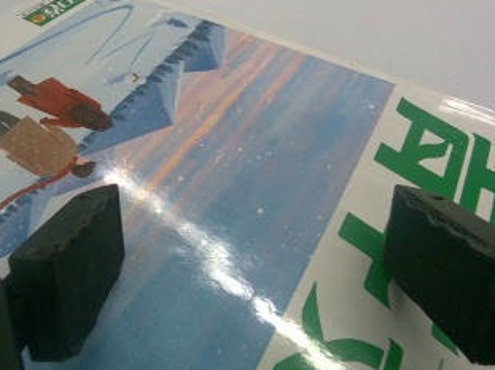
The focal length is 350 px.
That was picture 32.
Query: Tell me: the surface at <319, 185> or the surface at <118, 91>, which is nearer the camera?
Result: The surface at <319, 185>.
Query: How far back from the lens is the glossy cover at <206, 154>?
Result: 0.123 meters.
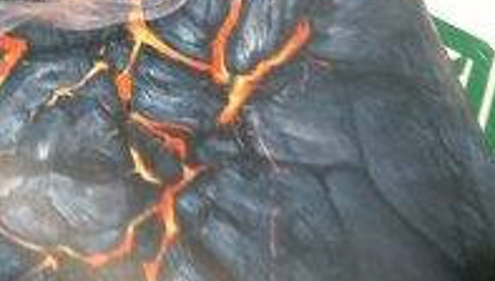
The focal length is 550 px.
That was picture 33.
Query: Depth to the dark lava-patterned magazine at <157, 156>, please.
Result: 0.109 meters.
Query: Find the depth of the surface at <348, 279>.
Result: 0.098 meters.
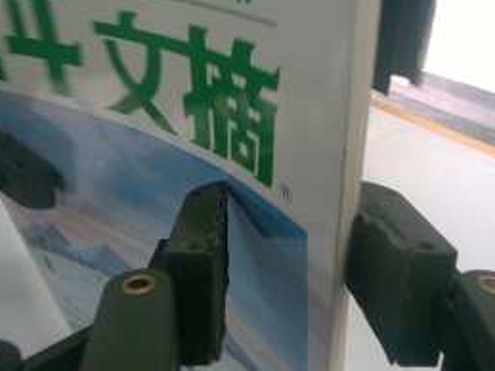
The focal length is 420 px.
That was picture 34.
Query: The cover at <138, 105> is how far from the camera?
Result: 0.111 meters.
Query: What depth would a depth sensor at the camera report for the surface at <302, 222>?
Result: 0.090 meters.
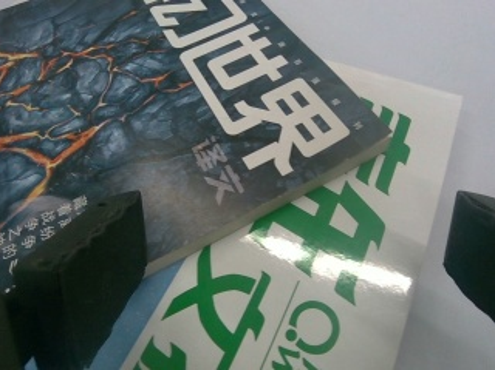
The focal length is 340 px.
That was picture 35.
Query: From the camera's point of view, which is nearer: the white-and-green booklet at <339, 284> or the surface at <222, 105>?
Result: The white-and-green booklet at <339, 284>.
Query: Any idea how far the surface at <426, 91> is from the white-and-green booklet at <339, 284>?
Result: 0.095 meters.
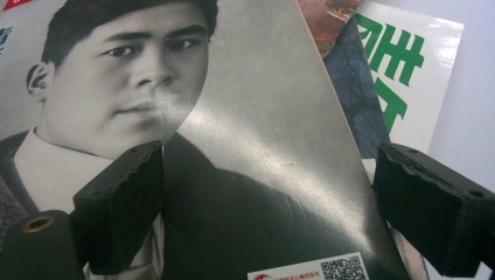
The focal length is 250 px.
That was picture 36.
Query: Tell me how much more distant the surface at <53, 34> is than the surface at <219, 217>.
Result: 0.058 meters.
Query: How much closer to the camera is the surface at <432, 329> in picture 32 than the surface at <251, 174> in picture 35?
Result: 0.029 meters.
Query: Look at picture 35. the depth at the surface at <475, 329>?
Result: 0.111 meters.
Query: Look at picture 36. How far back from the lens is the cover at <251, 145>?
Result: 0.097 meters.
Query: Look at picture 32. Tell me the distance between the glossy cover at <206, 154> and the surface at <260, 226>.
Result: 0.033 meters.
